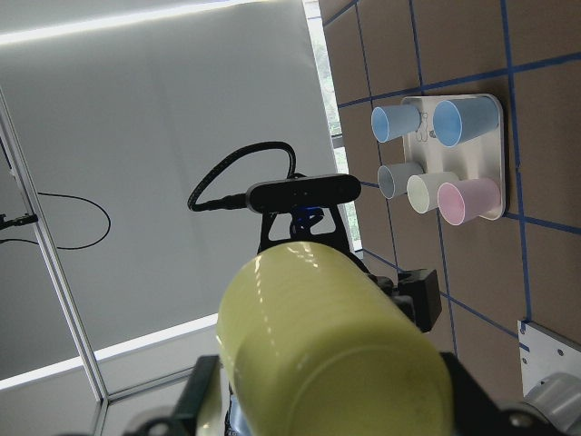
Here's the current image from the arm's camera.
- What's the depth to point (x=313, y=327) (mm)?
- 121 mm
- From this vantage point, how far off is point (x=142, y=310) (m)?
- 2.381 m
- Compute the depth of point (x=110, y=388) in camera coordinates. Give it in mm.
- 1481 mm
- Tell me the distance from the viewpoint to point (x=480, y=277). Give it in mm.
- 848 mm
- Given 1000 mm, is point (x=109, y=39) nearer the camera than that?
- nope
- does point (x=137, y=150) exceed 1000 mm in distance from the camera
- yep
